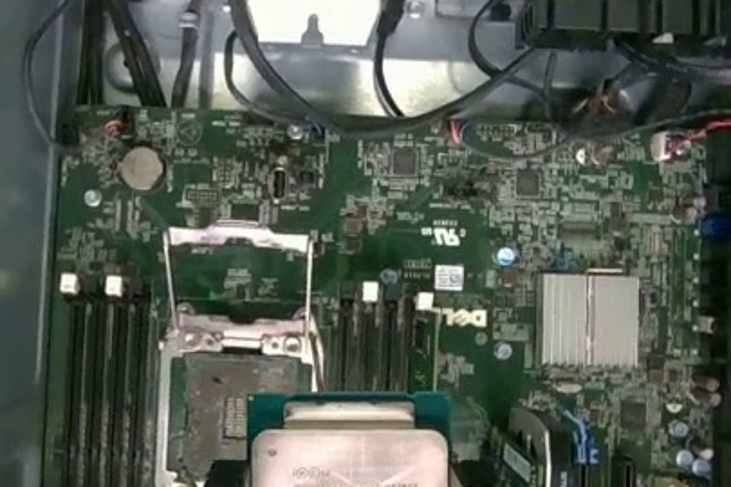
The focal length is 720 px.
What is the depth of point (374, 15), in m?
0.258
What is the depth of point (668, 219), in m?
0.333
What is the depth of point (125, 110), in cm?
32.6
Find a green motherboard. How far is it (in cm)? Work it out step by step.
Position in the image: (499, 278)
Opposite edges: (51, 331), (702, 356)
Apparent size = √((702 − 51)² + (356 − 331)²) = 651 px
Actual size ≈ 30.2 cm
Distance from the camera = focal length × actual size / apparent size = 720 × 30.2 / 651 = 33.4 cm
